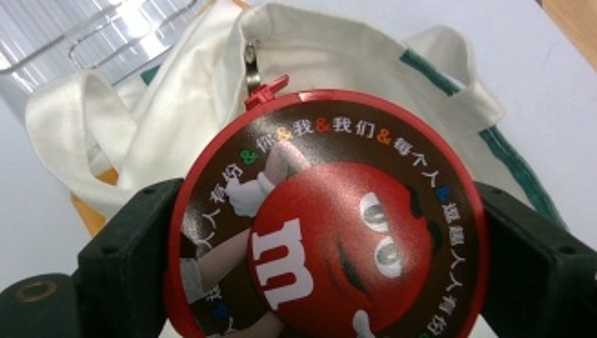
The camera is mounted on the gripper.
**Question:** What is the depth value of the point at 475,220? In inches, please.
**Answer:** The camera is 3.3 in from the point at 475,220.

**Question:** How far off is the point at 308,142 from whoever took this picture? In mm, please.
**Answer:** I'd say 81 mm.

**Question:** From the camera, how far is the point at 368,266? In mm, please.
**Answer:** I'd say 80 mm.

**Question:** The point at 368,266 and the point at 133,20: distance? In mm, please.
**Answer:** 271 mm or so.

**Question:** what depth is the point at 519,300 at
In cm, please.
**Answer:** I'd estimate 7.4 cm.

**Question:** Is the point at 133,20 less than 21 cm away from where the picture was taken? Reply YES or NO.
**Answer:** NO

